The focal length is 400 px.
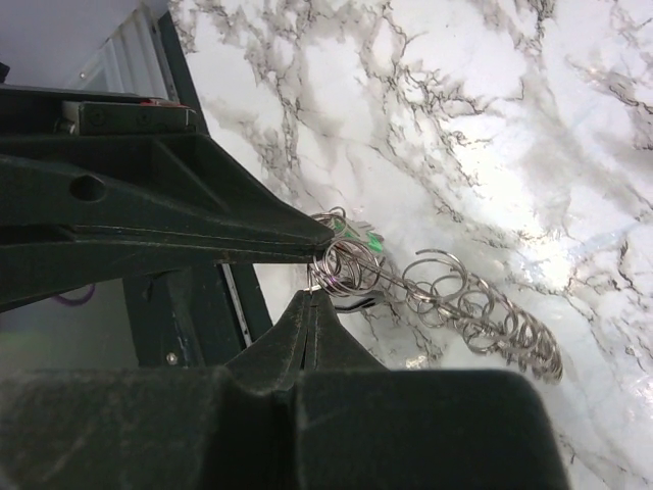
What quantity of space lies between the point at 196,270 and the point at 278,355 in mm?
326

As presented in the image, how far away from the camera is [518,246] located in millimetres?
259

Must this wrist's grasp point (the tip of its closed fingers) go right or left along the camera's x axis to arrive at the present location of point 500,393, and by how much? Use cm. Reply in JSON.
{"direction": "right", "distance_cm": 2.0}

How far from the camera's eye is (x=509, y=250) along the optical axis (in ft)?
0.86

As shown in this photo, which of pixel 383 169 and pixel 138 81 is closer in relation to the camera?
pixel 383 169

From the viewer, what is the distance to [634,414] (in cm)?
21.5

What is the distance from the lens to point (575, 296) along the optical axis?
239 mm

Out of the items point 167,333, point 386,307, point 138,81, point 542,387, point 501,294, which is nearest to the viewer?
point 542,387

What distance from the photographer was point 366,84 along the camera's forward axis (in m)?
0.34

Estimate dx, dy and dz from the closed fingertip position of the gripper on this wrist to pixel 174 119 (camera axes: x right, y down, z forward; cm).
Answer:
(-5.8, -7.3, 1.7)

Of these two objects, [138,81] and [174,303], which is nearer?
[174,303]

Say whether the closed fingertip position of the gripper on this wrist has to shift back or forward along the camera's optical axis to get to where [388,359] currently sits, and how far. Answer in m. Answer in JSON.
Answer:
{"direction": "forward", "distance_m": 0.136}

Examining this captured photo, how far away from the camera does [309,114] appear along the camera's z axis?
36.6cm

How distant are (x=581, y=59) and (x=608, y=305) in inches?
6.44

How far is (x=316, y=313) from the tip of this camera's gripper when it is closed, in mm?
32

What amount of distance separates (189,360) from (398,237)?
0.22 meters

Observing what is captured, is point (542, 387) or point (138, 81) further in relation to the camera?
point (138, 81)

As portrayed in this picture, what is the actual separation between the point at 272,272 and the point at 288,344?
258mm

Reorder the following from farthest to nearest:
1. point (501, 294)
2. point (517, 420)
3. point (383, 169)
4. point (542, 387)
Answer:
1. point (383, 169)
2. point (501, 294)
3. point (542, 387)
4. point (517, 420)

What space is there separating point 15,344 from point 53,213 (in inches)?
20.87

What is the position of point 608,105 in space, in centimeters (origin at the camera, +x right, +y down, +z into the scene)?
(17.8, -9.0, 25.2)

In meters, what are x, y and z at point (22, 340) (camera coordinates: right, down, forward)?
(-0.394, 0.120, 0.509)

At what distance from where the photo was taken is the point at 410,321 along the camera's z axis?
283mm

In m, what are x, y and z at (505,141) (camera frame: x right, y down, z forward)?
(0.123, -0.074, 0.277)

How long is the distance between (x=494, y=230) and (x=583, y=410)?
0.387 feet

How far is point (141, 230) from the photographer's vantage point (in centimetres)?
13.1

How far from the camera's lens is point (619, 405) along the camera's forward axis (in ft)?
0.72
